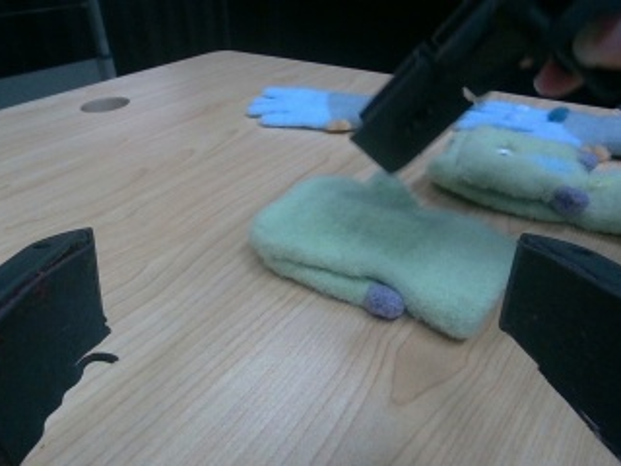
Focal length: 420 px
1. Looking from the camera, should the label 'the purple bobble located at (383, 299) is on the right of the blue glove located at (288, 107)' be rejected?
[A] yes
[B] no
[B] no
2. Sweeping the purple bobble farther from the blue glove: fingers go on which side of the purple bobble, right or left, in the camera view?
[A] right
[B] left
[B] left
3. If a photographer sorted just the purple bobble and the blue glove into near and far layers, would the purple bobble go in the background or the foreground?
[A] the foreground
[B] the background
[A] the foreground
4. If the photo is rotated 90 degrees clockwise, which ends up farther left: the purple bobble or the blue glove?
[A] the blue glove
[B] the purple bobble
[B] the purple bobble
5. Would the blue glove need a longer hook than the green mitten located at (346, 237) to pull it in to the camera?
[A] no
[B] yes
[B] yes
